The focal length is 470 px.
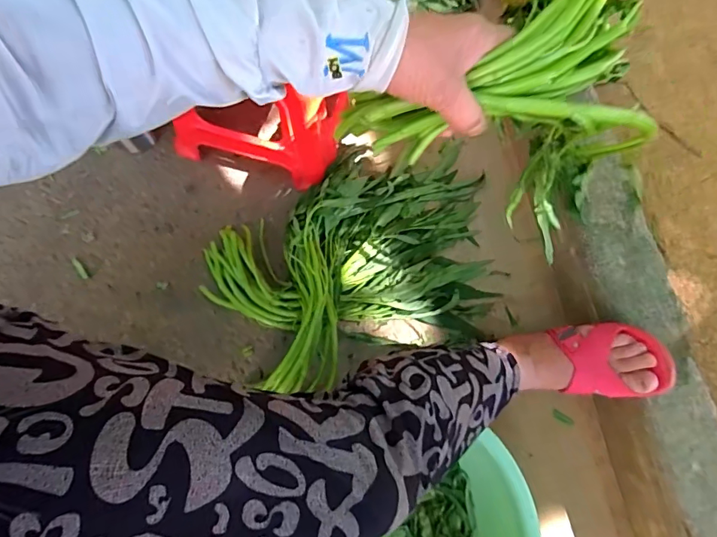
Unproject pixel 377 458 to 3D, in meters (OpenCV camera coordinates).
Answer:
(0.014, 0.138, 0.342)

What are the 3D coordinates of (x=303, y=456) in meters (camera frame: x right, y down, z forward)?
(-0.038, 0.129, 0.324)

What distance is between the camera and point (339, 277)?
72.2cm

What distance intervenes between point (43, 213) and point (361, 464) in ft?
2.382

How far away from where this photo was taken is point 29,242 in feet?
2.492

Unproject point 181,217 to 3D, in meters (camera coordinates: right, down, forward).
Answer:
(-0.296, -0.085, 0.790)

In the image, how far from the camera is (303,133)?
0.689 m

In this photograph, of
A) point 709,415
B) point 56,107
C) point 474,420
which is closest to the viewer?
point 56,107

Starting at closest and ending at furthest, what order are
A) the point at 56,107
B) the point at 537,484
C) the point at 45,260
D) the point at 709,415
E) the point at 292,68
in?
the point at 56,107, the point at 292,68, the point at 709,415, the point at 537,484, the point at 45,260

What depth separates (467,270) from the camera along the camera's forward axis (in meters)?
0.769

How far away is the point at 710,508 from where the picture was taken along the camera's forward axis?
0.544 metres

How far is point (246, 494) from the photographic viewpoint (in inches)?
12.06

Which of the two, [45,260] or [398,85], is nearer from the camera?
[398,85]

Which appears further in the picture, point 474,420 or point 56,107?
point 474,420

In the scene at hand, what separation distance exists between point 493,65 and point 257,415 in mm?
292

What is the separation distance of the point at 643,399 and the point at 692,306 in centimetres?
19.4

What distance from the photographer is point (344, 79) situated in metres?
0.309

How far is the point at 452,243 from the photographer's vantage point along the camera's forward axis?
0.784 meters

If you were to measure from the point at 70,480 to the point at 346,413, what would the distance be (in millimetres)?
185

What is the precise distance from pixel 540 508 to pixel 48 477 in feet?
2.054

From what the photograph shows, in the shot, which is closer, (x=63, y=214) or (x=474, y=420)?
(x=474, y=420)

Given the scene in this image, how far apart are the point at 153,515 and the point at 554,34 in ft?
1.319

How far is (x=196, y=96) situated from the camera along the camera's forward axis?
291 millimetres
